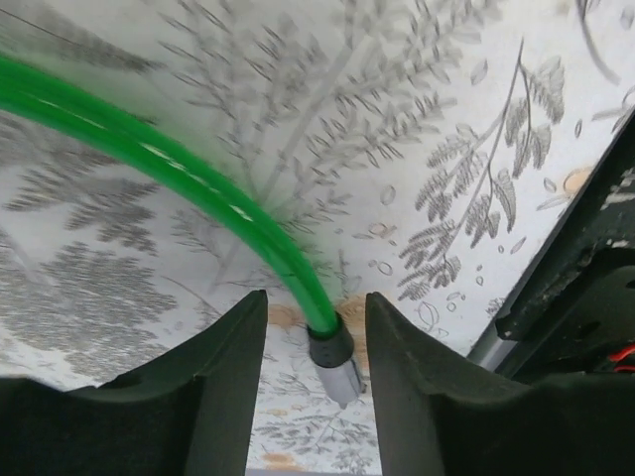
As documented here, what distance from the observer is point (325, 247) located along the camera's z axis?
0.539 feet

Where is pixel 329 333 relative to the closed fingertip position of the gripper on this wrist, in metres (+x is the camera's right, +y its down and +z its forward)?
(0.006, 0.021, 0.034)

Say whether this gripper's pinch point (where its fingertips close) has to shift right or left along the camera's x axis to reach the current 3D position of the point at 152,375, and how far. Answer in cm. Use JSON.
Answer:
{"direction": "left", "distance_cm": 2.9}

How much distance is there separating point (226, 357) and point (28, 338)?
20.3 centimetres

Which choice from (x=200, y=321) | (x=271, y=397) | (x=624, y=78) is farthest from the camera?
(x=271, y=397)

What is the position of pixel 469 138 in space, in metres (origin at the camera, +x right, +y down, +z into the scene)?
(0.045, -0.029, 0.125)

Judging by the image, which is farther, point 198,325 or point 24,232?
point 198,325

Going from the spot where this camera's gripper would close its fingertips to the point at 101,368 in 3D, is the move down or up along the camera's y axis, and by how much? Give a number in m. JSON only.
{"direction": "down", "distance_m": 0.058}

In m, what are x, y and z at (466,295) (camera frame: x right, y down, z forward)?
(0.065, 0.025, 0.183)

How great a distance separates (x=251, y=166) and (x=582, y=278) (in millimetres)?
134

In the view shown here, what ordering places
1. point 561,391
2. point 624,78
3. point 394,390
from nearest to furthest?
point 561,391 < point 394,390 < point 624,78

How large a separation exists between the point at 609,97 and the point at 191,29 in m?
0.11

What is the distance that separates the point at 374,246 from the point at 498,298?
6.6 cm

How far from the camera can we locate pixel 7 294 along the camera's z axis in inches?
7.85

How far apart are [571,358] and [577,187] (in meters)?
0.11

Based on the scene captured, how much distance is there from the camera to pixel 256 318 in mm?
120

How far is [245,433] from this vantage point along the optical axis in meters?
0.10

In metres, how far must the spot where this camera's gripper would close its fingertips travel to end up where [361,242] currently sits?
0.03

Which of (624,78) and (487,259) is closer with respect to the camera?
(624,78)

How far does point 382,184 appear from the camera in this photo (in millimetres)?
140

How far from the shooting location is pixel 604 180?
0.13 m

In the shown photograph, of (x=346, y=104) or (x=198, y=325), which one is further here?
(x=198, y=325)

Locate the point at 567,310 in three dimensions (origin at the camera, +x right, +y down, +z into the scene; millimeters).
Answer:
(106, 31, 177)

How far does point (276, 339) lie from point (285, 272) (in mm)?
76

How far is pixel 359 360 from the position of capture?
23.1 centimetres

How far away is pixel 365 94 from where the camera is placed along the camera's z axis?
0.12 meters

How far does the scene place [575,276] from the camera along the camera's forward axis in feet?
0.55
